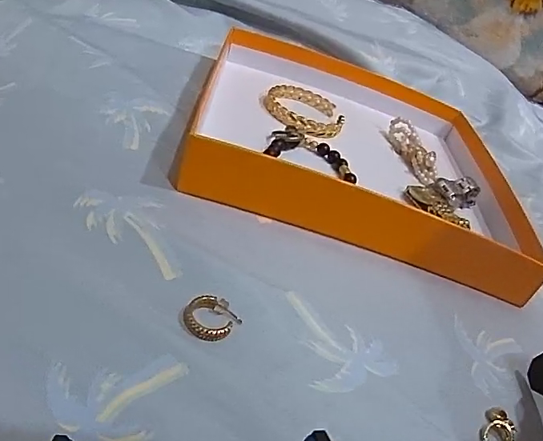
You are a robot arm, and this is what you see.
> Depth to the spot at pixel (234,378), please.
Roughly 0.156 metres from the viewpoint.
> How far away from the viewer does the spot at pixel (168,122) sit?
It's roughly 0.279 metres from the lens.
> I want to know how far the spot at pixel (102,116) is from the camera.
Estimated at 0.263 metres.
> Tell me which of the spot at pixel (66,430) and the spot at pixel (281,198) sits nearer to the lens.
the spot at pixel (66,430)
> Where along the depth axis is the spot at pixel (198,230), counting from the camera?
Depth: 0.210 metres.
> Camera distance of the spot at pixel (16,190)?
Maybe 0.193 metres.
